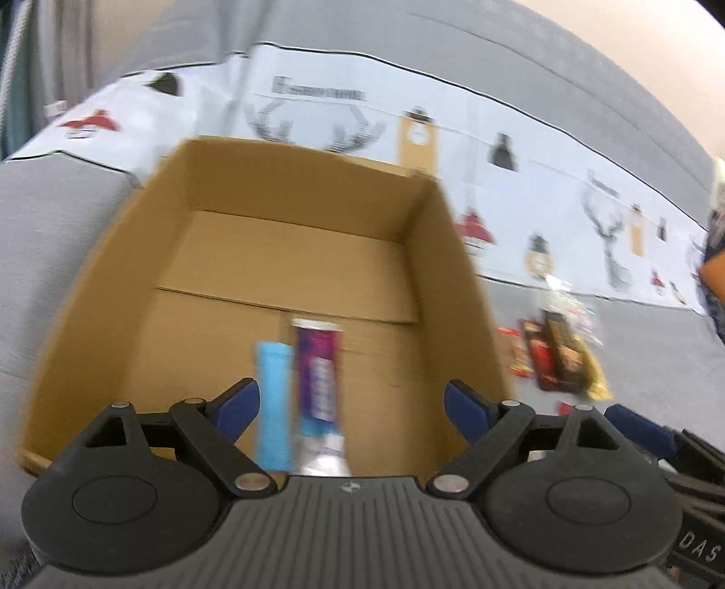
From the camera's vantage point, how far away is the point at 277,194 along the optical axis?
0.370 metres

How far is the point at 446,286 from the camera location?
11.87 inches

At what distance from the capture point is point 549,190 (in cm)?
52.8

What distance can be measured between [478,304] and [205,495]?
234 millimetres

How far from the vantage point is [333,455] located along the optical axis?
24.4 cm

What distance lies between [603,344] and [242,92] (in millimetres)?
685

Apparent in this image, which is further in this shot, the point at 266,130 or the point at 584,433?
the point at 266,130

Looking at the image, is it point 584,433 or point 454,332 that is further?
point 454,332

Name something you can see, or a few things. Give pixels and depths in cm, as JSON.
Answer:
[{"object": "light blue stick packet", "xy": [273, 403], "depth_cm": 26.3}, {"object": "purple stick packet", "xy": [316, 385], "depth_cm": 28.0}, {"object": "open cardboard box", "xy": [91, 290], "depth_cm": 18.0}]

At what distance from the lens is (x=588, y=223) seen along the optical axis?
0.553 m

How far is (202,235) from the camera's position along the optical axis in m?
0.355

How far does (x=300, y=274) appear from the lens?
1.173 ft

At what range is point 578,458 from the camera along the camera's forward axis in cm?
5.9

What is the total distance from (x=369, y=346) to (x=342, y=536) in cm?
27.9

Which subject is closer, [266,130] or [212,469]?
[212,469]

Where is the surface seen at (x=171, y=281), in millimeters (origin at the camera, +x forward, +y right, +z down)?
(307, -185, -20)

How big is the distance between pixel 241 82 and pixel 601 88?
73.9 centimetres

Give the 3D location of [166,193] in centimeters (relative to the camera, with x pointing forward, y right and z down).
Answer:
(28.4, -18.6, -10.6)
